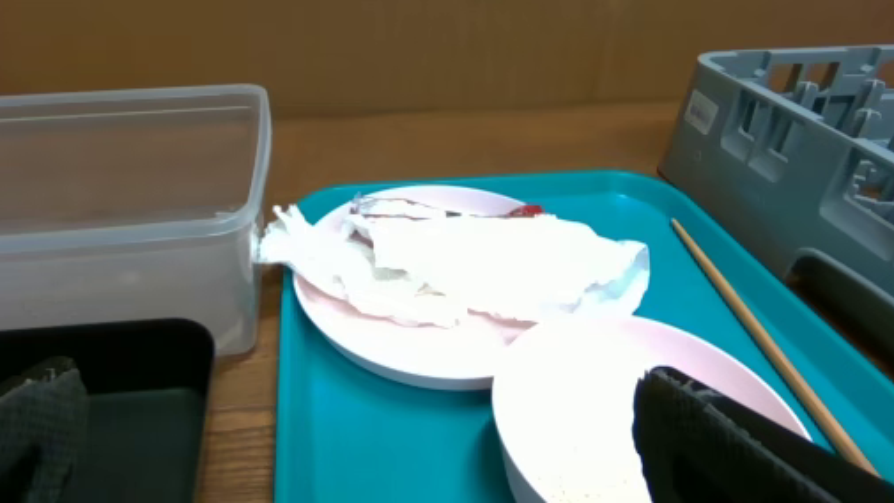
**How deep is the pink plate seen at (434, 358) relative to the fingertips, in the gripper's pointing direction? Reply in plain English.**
In the gripper's forward direction, the gap from the tips to the pink plate seen at (434, 358) measures 16.4 centimeters.

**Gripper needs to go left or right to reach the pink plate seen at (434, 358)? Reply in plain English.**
In the photo, the pink plate seen at (434, 358) is found to the right of the gripper.

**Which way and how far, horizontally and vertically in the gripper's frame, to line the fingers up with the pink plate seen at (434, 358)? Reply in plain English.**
In the gripper's own frame, pointing the fingers straight at the pink plate seen at (434, 358) calls for a shift of 3.9 centimeters to the right and 14.5 centimeters down.

